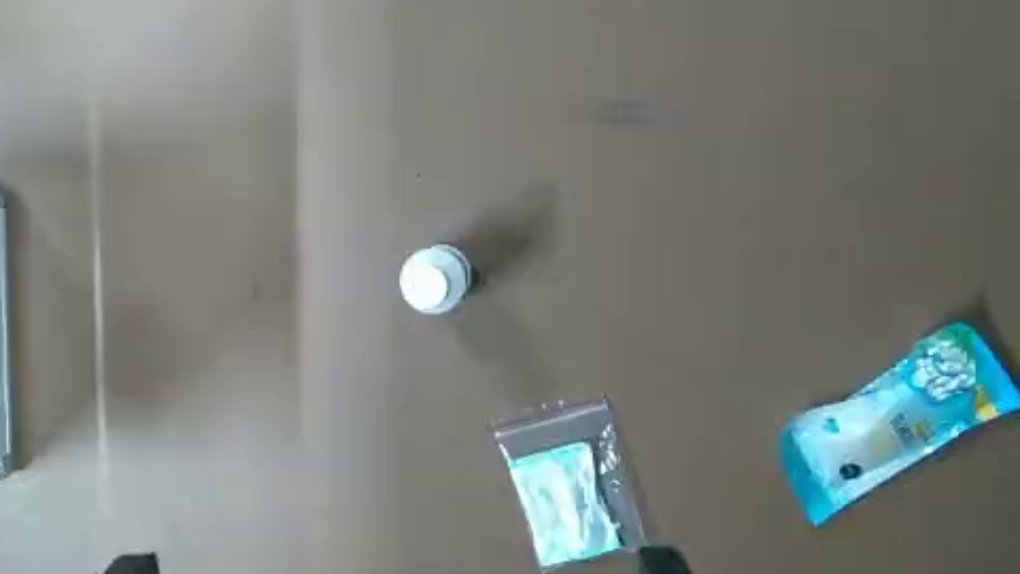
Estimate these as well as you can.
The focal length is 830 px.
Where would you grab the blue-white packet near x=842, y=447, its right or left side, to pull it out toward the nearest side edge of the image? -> right
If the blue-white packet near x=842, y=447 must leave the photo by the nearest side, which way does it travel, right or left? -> right
